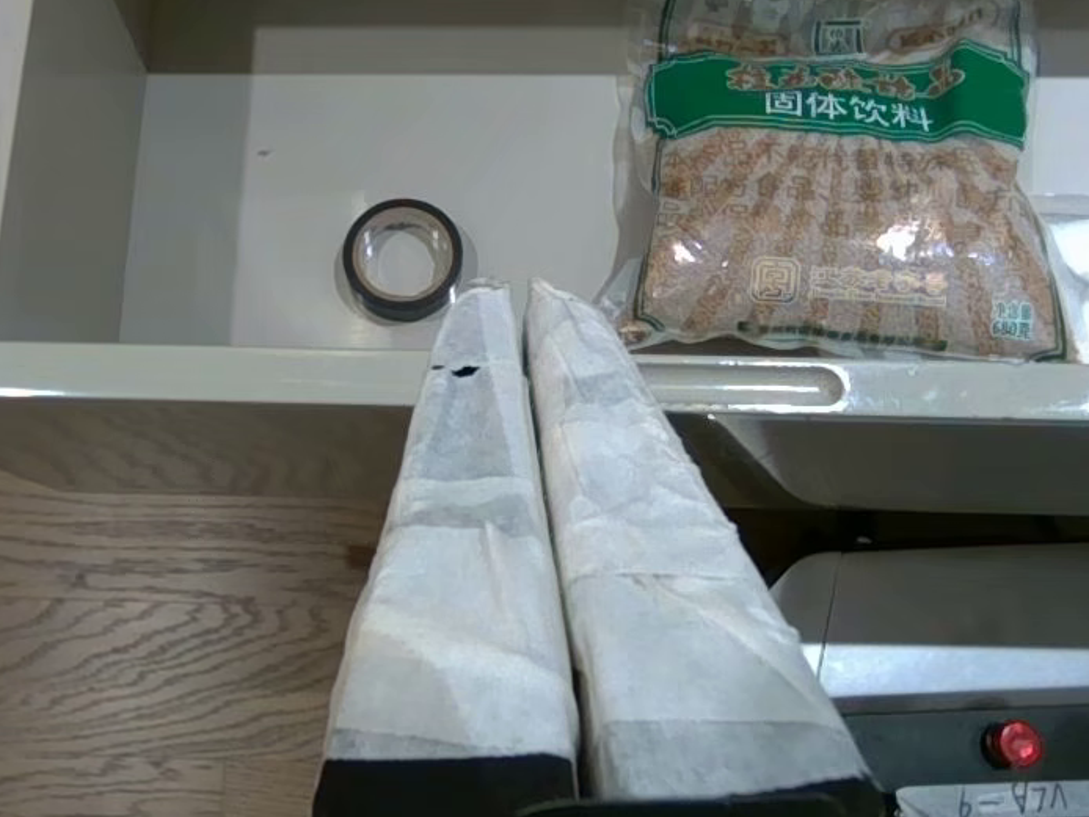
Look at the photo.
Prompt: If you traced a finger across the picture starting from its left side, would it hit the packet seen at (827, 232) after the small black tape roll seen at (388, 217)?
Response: yes

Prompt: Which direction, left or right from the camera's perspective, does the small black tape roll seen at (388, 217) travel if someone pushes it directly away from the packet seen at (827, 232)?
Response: left

